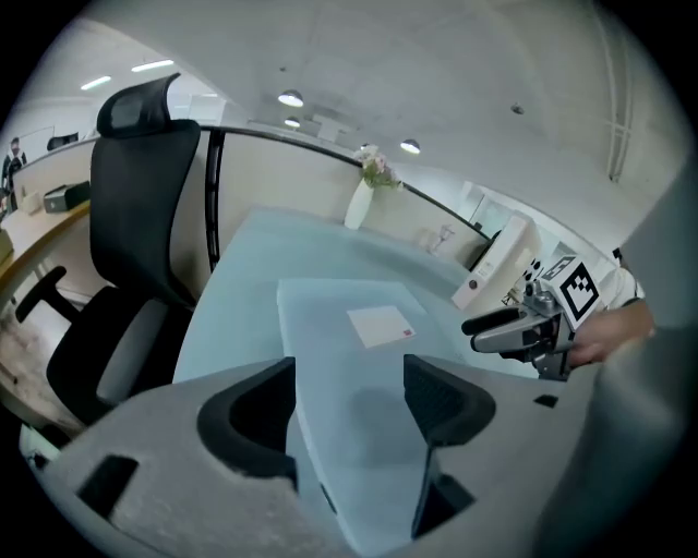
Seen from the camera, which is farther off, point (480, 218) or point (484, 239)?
Point (480, 218)
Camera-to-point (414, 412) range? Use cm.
6.7 cm
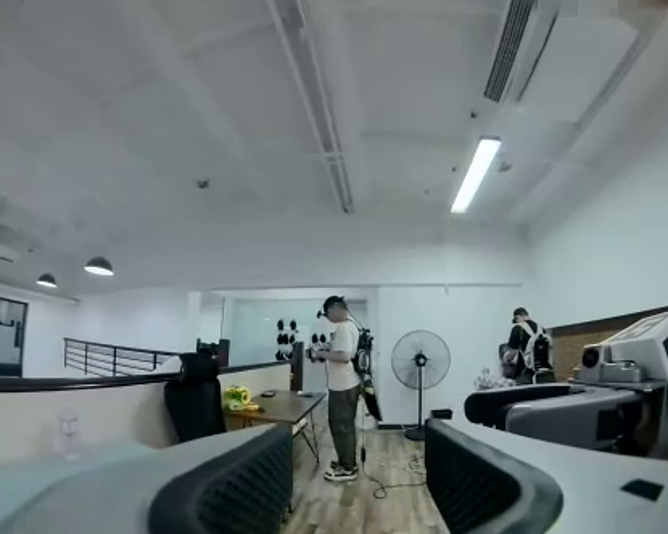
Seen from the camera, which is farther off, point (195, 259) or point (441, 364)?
Point (195, 259)
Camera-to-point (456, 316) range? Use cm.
315.3 cm
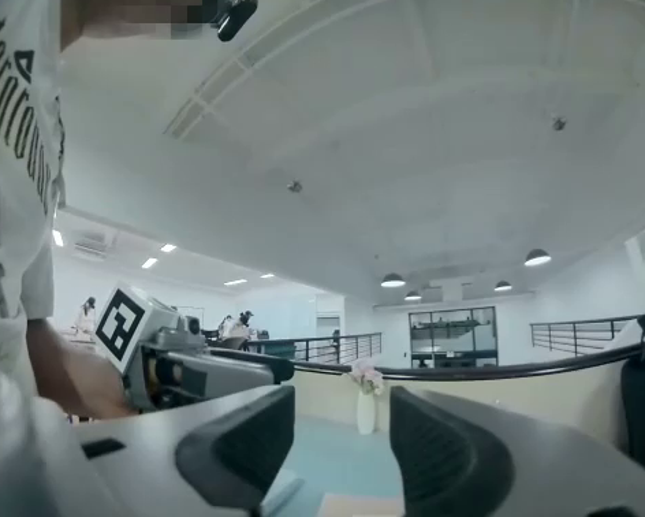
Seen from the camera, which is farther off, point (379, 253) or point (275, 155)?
Point (379, 253)
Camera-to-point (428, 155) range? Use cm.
262.0 cm
